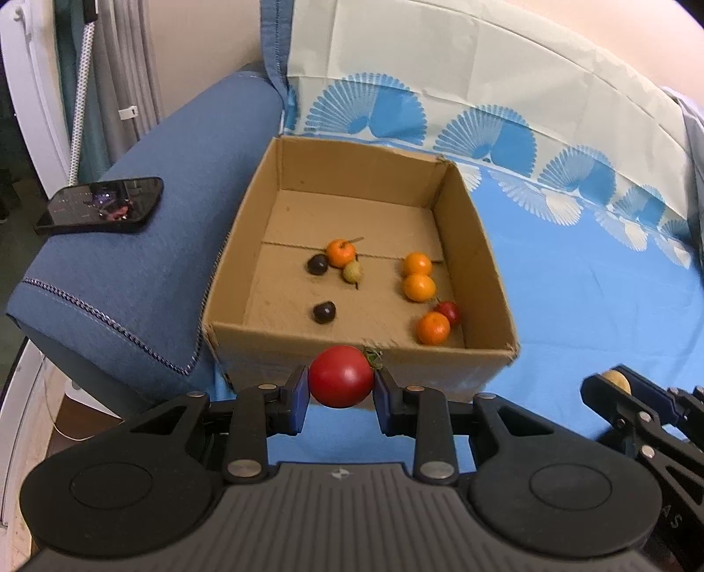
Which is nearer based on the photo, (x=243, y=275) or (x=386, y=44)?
(x=243, y=275)

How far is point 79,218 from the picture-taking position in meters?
0.25

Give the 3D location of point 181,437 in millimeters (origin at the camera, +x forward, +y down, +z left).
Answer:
(67, 35, 39)

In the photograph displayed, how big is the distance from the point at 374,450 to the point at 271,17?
811mm

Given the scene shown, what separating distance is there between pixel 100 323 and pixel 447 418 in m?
0.27

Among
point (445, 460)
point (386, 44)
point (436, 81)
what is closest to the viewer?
point (445, 460)

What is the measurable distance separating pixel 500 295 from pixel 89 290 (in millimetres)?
396

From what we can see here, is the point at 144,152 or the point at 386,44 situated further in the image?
the point at 386,44

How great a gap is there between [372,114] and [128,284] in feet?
2.03

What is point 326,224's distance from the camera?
49.0 centimetres

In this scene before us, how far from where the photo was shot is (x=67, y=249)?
237mm

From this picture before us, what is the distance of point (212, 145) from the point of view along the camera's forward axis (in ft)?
1.34

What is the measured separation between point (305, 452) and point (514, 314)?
14.31 inches

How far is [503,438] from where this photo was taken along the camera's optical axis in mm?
68

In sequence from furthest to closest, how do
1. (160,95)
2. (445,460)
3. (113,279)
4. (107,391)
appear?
(160,95)
(107,391)
(113,279)
(445,460)

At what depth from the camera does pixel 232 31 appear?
0.66 meters

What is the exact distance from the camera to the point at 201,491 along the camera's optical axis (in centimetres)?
5.0

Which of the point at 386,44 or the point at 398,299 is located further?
the point at 386,44

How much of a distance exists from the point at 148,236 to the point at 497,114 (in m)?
0.73

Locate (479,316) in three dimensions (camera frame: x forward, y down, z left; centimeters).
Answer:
(35.4, 2.5, -15.7)

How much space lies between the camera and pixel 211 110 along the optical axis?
1.529ft

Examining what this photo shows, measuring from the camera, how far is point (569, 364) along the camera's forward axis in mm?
406

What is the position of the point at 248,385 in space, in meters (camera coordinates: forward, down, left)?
(0.320, 0.095, 0.099)
